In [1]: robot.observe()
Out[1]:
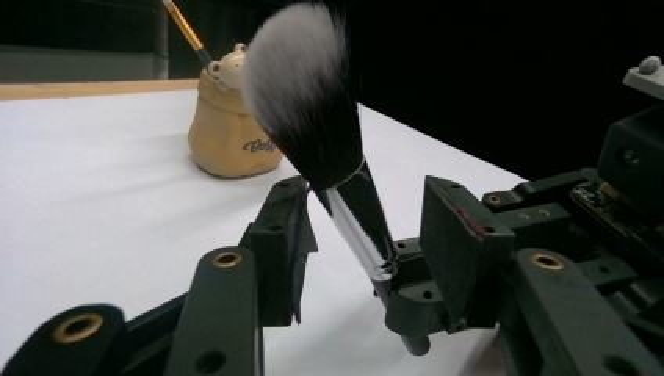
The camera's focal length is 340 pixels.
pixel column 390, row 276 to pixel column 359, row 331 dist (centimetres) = 9
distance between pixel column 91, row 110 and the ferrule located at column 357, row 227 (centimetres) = 36
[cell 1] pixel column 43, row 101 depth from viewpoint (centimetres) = 33
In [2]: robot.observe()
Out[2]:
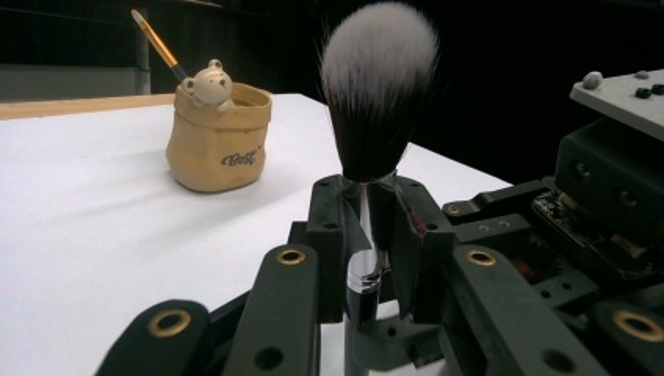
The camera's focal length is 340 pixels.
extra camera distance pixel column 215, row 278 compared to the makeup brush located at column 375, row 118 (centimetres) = 13
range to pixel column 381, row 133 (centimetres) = 8
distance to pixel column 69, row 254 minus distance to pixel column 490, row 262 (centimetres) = 13
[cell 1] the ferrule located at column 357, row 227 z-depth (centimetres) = 9
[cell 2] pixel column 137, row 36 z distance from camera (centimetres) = 147
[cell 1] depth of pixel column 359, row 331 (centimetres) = 19
